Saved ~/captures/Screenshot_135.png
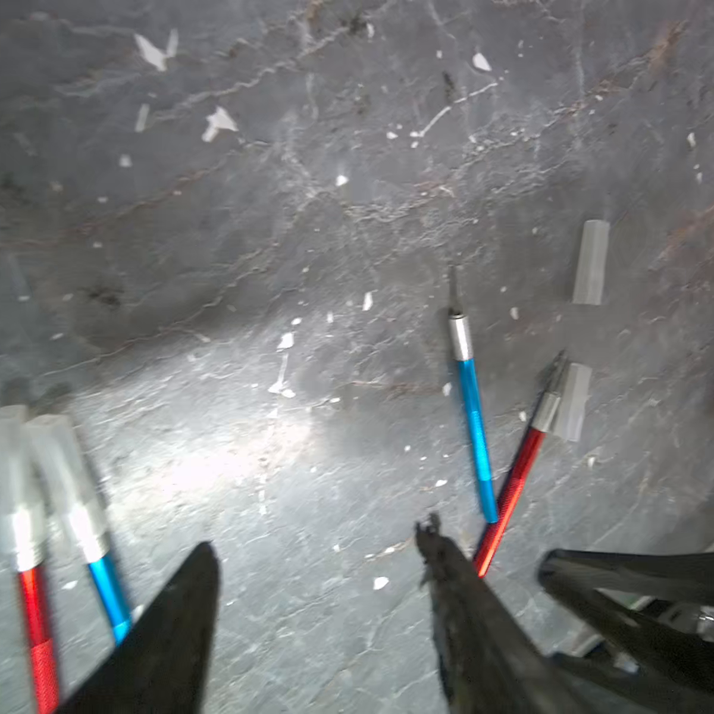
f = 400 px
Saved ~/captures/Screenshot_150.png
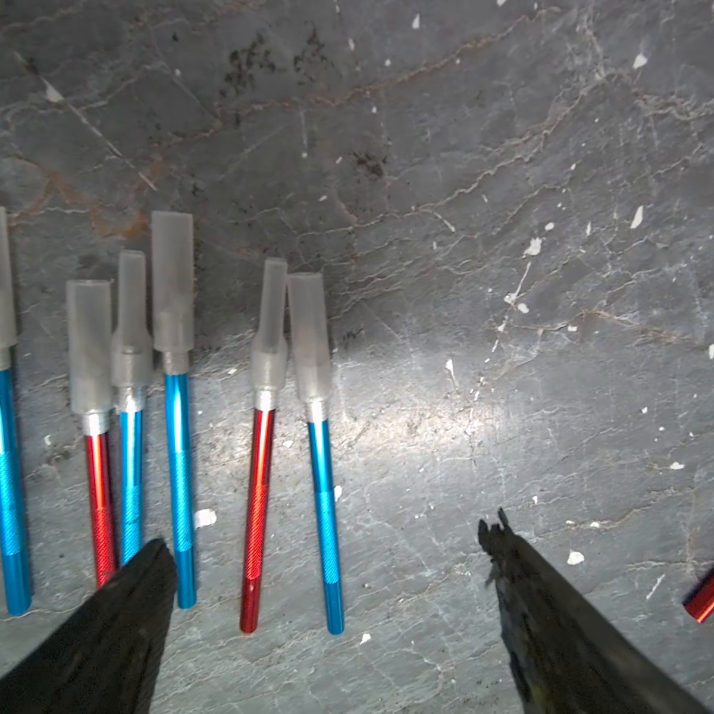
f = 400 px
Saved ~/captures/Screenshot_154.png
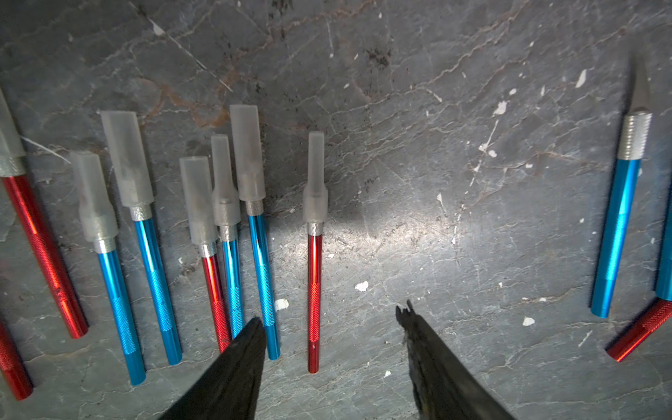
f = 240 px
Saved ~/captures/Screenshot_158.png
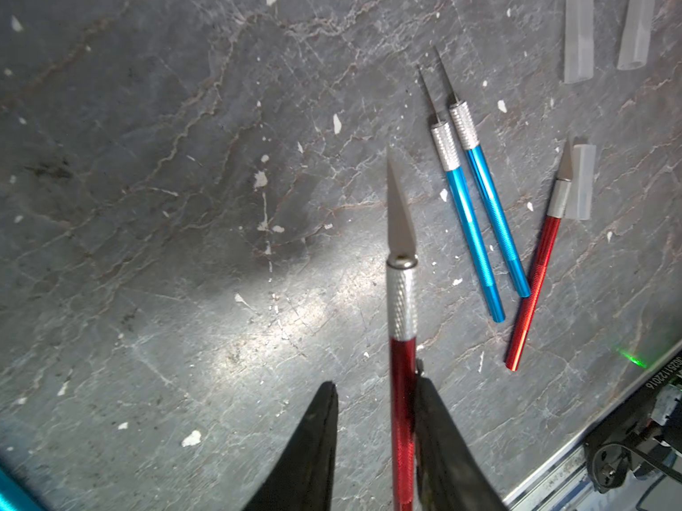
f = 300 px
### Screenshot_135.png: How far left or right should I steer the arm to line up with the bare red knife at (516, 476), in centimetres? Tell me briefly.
Something like 11 centimeters right.

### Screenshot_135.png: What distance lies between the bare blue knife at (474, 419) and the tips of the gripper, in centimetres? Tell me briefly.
About 13 centimeters straight-line.

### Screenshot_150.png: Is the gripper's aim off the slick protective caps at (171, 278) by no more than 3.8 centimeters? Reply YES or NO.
NO

